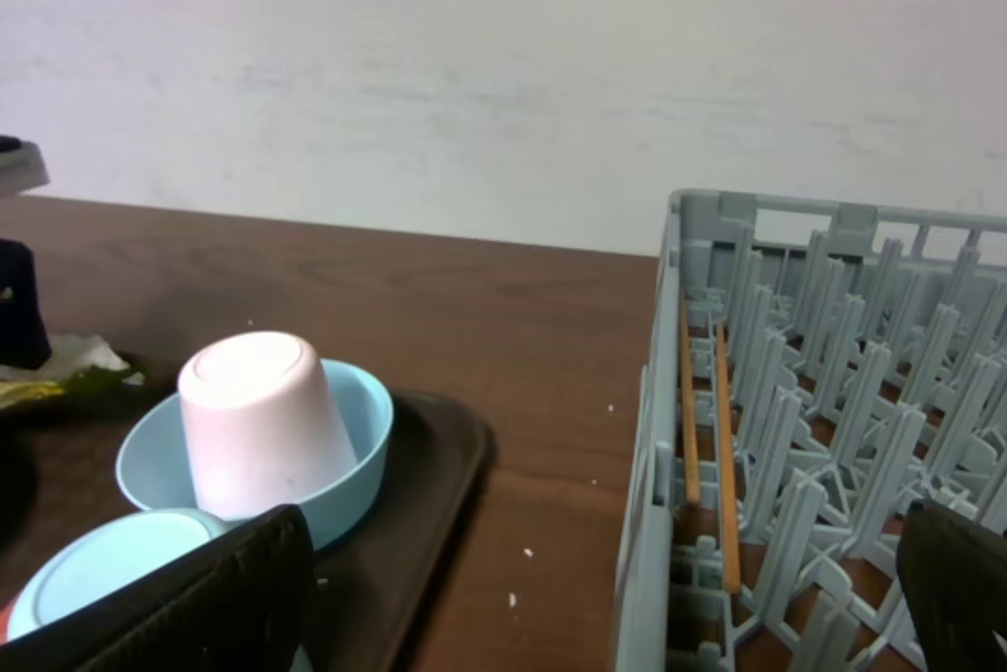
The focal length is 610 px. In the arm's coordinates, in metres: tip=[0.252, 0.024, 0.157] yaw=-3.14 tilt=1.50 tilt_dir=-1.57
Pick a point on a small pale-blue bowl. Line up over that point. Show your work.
Small pale-blue bowl: pixel (151, 460)
Spot straight below the gripper: below the image
Offset right in the image ≈ -0.201 m
Offset up in the image ≈ 0.145 m
Image right, in the arm's axes = (cos(yaw), sin(yaw)) = (cos(-3.14), sin(-3.14)) = (-1.000, -0.002)
Image up, in the arm's axes = (-sin(yaw), cos(yaw)) = (0.002, -1.000)
Move = offset right * image right + offset up * image up = -0.201 * (-1.000, -0.002) + 0.145 * (0.002, -1.000) = (0.201, -0.145) m
Goal = tip + move = (0.252, 0.024) + (0.201, -0.145) = (0.453, -0.121) m
Length of the move = sqrt(0.201^2 + (-0.145)^2) = 0.248 m
Already lined up (within 0.02 m)? 0.248 >= 0.02, so no
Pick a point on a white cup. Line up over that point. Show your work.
White cup: pixel (263, 422)
Spot straight below the gripper: below the image
Offset right in the image ≈ -0.135 m
Offset up in the image ≈ 0.132 m
Image right, in the arm's axes = (cos(yaw), sin(yaw)) = (cos(-3.14), sin(-3.14)) = (-1.000, -0.002)
Image up, in the arm's axes = (-sin(yaw), cos(yaw)) = (0.002, -1.000)
Move = offset right * image right + offset up * image up = -0.135 * (-1.000, -0.002) + 0.132 * (0.002, -1.000) = (0.135, -0.132) m
Goal = tip + move = (0.252, 0.024) + (0.135, -0.132) = (0.387, -0.108) m
Length of the move = sqrt(0.135^2 + (-0.132)^2) = 0.189 m
Already lined up (within 0.02 m)? 0.189 >= 0.02, so no
